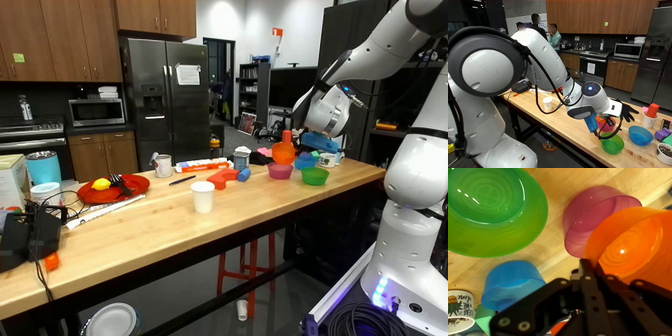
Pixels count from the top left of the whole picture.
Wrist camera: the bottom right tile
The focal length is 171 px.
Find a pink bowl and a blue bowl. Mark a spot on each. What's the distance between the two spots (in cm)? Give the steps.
Pink bowl: at (589, 218), depth ≈ 27.4 cm
Blue bowl: at (514, 278), depth ≈ 27.5 cm
Difference in the image plane ≈ 15.3 cm
Depth difference = 27.5 − 27.4 = 0.1 cm
Total distance = √(difference in the image plane² + depth difference²) = √(15.3² + 0.1²) = 15.3 cm
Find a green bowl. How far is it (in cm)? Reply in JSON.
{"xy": [484, 235], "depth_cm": 22.0}
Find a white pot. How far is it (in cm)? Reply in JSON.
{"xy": [448, 311], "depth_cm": 29.1}
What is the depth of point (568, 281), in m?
0.121
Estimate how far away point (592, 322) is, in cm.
7.5
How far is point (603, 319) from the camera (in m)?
0.077
